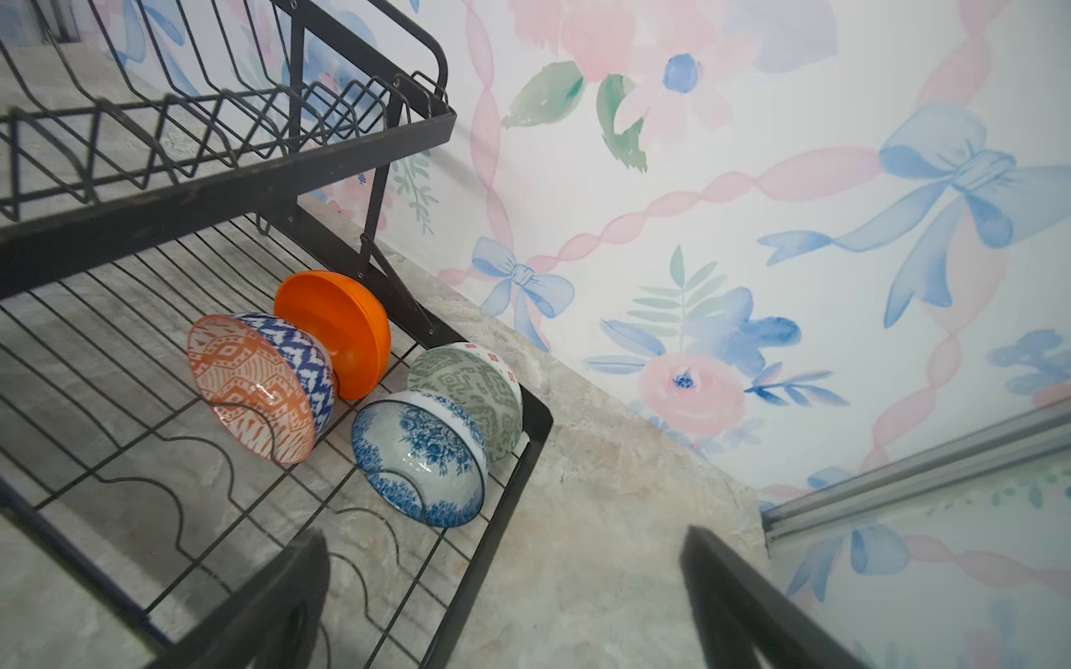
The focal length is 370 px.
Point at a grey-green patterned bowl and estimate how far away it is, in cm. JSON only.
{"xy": [452, 372], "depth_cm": 33.4}
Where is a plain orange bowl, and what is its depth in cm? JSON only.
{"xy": [321, 300], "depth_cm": 32.6}
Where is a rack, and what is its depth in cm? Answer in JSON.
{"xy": [165, 517], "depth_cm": 26.3}
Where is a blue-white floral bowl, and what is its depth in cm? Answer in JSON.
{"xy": [418, 440], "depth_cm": 34.1}
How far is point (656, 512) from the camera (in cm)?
45.5
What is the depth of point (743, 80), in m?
0.317
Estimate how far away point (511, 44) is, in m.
0.359
